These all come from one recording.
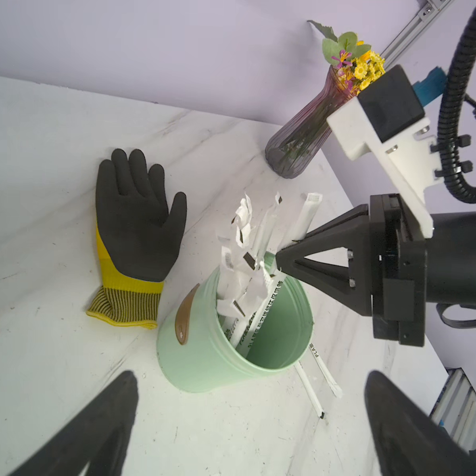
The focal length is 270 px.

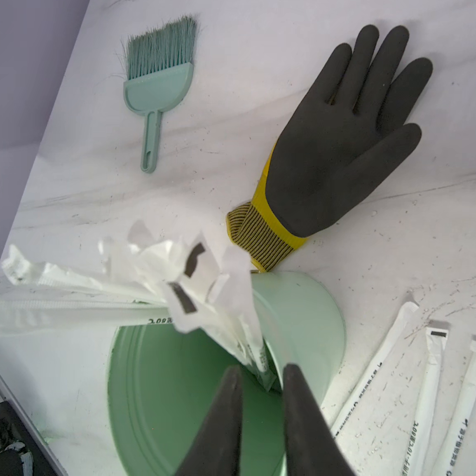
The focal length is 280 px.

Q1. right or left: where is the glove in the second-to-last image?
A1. Left

